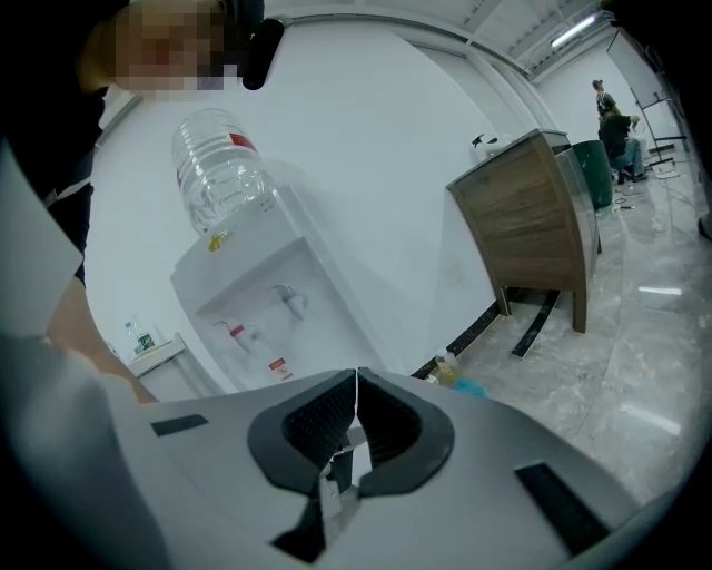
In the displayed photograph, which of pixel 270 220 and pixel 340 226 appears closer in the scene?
pixel 270 220

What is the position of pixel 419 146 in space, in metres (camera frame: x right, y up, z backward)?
(0.299, 0.652, -0.641)

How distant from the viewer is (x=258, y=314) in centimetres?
28.2

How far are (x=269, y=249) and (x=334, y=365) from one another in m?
0.243

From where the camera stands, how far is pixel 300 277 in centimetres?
28.2

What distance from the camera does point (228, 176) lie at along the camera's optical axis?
28.2cm

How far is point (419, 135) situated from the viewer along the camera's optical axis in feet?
2.091

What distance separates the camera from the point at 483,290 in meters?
0.753

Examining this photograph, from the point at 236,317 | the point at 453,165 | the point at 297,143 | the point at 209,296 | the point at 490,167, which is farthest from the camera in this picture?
the point at 453,165

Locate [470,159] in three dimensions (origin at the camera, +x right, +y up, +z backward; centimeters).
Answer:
(62.7, 68.9, -70.3)

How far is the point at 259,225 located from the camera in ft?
0.797

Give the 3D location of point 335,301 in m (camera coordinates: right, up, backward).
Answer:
(-0.037, -0.030, -0.285)

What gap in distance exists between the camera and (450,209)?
688mm

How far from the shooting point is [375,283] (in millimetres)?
636

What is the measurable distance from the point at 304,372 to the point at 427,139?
105.8cm

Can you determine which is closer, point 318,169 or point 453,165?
point 318,169

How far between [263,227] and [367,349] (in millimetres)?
277

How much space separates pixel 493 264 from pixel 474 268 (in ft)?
0.329

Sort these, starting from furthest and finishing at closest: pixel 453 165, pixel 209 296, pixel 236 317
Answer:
1. pixel 453 165
2. pixel 236 317
3. pixel 209 296

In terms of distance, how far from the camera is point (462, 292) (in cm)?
72.3

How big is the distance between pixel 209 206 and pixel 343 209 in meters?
0.431

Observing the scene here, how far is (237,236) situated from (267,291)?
10.7cm

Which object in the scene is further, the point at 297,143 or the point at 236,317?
the point at 297,143
